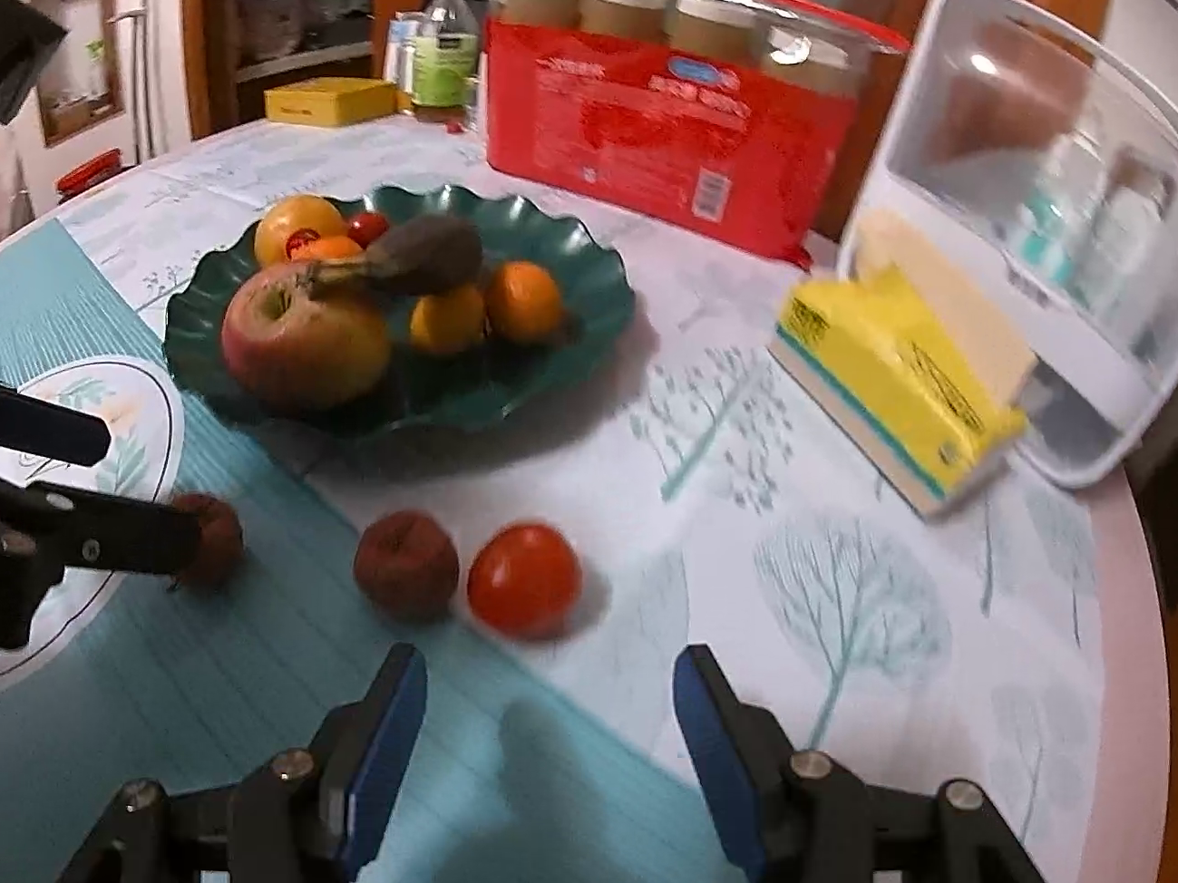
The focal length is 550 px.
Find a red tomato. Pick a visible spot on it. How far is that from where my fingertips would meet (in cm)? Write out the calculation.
Where the fingertips would meet: at (553, 663), depth ≈ 12.9 cm
Red tomato: at (524, 585), depth ≈ 15.6 cm
Forward = object depth − fingertip depth = 15.6 − 12.9 = 2.7 cm
Right of the fingertips ≈ -0.8 cm
Down from the fingertips ≈ -1.6 cm
Distance = √(forward² + right² + down²) = √(2.7² + (-0.8)² + (-1.6)²) = 3.2 cm
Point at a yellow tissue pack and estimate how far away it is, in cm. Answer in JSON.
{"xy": [866, 347], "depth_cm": 22.8}
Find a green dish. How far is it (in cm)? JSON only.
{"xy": [468, 392], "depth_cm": 22.7}
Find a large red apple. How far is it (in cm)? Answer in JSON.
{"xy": [302, 352], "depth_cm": 17.2}
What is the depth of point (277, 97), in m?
0.529
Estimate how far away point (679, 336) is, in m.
0.287
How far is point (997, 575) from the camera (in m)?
0.211
